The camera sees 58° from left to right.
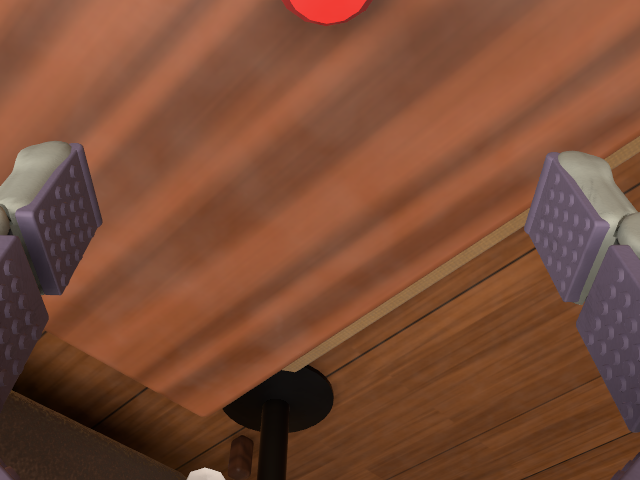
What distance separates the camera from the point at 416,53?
0.980 ft

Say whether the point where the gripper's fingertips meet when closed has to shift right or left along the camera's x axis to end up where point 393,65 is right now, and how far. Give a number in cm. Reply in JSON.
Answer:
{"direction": "right", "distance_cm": 4.0}

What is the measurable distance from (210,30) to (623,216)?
0.768ft

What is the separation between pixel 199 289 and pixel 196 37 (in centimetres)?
17.4

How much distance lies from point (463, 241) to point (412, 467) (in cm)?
177.9

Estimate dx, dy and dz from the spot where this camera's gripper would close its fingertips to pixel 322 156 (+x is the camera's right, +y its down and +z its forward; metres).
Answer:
(0.002, -0.036, 0.196)

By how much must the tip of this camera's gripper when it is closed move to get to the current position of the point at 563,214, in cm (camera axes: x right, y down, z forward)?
(5.3, 0.8, -1.6)

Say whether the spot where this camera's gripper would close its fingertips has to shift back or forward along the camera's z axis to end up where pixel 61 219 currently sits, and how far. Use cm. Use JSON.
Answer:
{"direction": "back", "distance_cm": 1.8}

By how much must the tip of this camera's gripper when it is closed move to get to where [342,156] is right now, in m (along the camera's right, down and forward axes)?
(0.014, -0.036, 0.196)

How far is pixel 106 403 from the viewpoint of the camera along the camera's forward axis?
173.4cm

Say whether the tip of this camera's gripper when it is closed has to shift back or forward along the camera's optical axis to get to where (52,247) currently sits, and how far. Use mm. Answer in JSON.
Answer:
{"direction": "back", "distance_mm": 22}

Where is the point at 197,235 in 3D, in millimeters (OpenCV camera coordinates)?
(-79, -3, 370)

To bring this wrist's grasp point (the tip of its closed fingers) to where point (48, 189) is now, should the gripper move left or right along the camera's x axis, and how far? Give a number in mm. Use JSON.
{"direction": "left", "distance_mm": 54}

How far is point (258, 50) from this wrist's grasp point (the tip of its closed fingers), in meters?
0.182

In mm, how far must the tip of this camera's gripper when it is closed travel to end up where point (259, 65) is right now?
183

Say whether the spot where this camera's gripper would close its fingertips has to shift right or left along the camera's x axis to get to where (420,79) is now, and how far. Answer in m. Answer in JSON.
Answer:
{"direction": "right", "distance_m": 0.055}

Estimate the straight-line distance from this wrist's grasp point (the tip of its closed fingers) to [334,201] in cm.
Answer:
21.6

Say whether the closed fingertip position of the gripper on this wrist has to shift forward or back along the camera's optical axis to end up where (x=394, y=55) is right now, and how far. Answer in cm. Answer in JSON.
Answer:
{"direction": "forward", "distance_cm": 16.0}

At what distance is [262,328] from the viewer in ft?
1.388

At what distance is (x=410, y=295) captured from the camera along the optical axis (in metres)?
1.444
